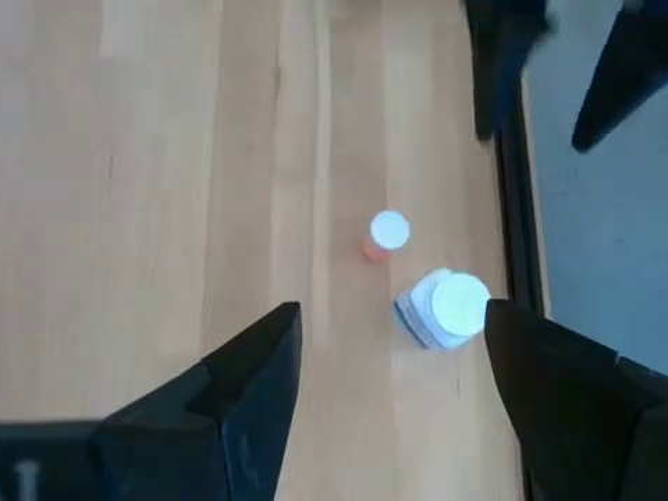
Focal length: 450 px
Input: What's the 3D distance the white bottle @ (446, 309) to pixel (53, 106)?
Output: 13.2 in
Input: What is the Euclidean distance between pixel (144, 338) and pixel (551, 241)?
Output: 47.5 in
Input: Who's closer to the camera, the white bottle @ (446, 309) or pixel (53, 106)?
Output: The white bottle @ (446, 309)
